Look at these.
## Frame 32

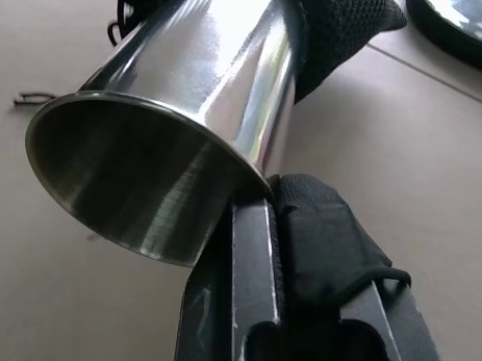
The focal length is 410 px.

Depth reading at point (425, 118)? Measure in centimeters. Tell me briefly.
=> Looking through the camera, point (425, 118) is about 22 cm away.
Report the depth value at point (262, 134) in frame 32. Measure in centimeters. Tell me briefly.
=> The depth at point (262, 134) in frame 32 is 8 cm.
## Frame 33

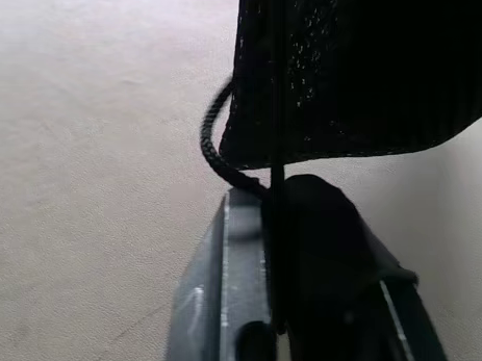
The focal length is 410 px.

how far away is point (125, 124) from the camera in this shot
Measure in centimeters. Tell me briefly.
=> The distance from the camera to point (125, 124) is 15 cm.
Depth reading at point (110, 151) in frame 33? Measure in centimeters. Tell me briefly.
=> The depth of point (110, 151) in frame 33 is 15 cm.
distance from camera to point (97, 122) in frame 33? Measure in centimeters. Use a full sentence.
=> The picture puts point (97, 122) in frame 33 at a depth of 16 cm.
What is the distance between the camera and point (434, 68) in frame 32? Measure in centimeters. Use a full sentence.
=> The distance from the camera to point (434, 68) in frame 32 is 25 cm.
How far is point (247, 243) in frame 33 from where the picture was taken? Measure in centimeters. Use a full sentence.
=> From where the picture was taken, point (247, 243) in frame 33 is about 7 cm away.
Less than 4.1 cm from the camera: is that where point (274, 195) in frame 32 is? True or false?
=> false
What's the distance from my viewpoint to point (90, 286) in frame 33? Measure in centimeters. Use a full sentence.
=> Point (90, 286) in frame 33 appears at a camera distance of 11 cm.
